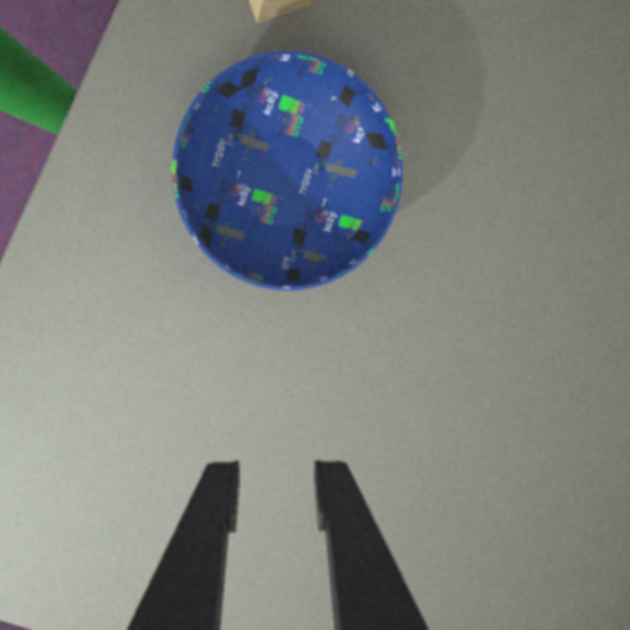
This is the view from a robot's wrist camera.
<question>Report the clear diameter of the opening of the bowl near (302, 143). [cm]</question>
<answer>17.1 centimeters</answer>
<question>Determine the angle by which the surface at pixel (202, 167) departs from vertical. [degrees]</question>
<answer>52°</answer>
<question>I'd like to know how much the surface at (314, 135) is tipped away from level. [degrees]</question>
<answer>24°</answer>
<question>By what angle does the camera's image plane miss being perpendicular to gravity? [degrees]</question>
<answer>18°</answer>
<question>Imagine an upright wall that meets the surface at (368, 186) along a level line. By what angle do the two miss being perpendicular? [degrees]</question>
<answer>44°</answer>
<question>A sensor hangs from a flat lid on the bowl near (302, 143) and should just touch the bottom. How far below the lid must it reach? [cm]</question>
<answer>5.2 centimeters</answer>
